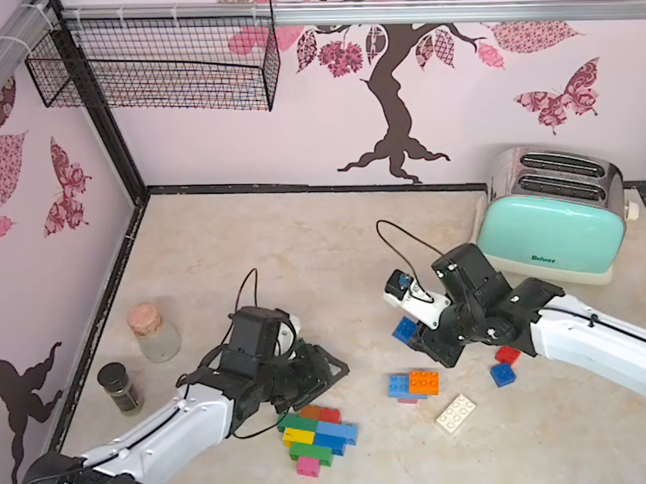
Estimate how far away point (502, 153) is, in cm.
108.9
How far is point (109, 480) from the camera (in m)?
0.441
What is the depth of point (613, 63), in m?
1.076
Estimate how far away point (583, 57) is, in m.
1.058
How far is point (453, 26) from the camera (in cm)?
100.4
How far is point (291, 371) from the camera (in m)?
0.768
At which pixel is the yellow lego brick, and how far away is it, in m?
(290, 436), 0.853 m
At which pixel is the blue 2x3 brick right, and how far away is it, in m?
(337, 445), 0.866 m
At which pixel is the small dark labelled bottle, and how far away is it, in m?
(112, 376), 0.838 m
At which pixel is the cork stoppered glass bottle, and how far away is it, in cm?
(158, 338), 91.7 cm
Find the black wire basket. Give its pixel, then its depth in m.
(99, 51), 0.967 m
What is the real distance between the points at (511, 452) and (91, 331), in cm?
80.8
